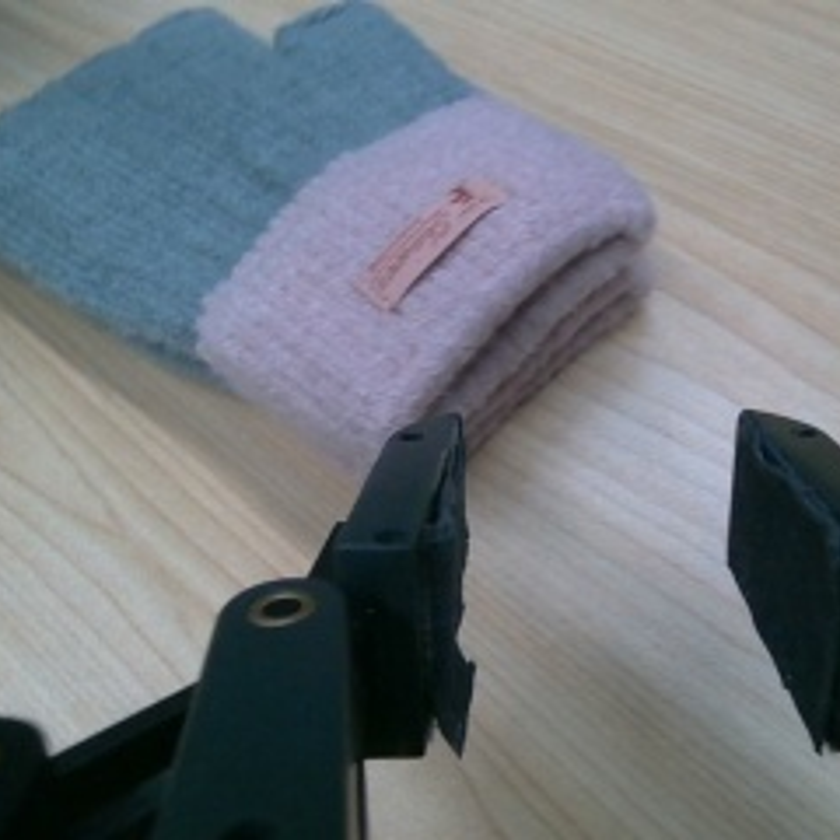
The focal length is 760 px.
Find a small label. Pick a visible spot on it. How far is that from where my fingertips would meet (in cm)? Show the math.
Where the fingertips would meet: at (594, 464), depth ≈ 11.2 cm
Small label: at (425, 239), depth ≈ 13.6 cm
Ahead = object depth - fingertip depth = 13.6 - 11.2 = 2.4 cm
Right of the fingertips ≈ -2.8 cm
Down from the fingertips ≈ -3.9 cm
Total distance = √(ahead² + right² + down²) = √(2.4² + (-2.8)² + (-3.9)²) = 5.4 cm
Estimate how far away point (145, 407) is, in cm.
16.7
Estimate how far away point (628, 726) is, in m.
0.135
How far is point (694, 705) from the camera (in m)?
0.136
